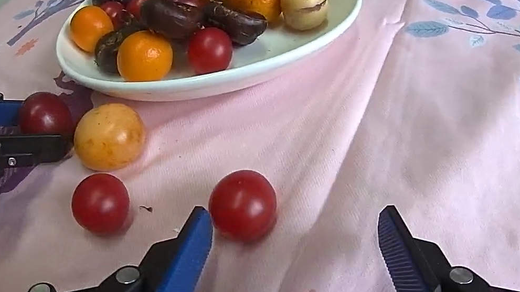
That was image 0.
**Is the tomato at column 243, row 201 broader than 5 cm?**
no

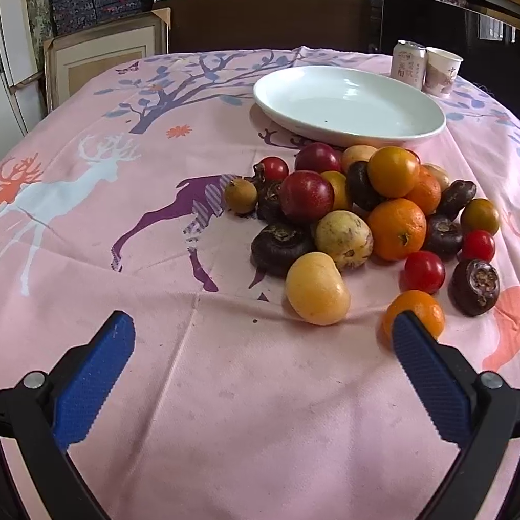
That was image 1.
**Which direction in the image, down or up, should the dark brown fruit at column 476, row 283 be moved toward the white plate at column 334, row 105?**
up

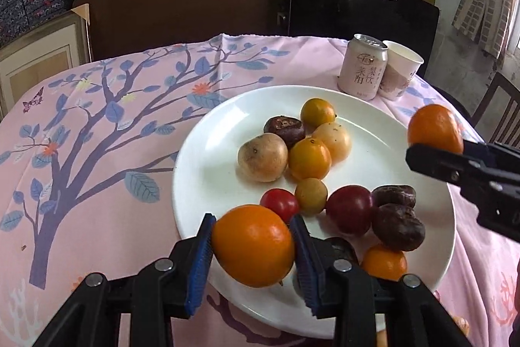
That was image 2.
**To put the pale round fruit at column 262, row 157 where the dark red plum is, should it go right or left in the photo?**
right

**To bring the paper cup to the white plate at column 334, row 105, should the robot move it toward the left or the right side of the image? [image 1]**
left

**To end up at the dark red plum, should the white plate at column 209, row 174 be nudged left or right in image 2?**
right

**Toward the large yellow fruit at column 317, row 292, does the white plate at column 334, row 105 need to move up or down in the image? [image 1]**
down

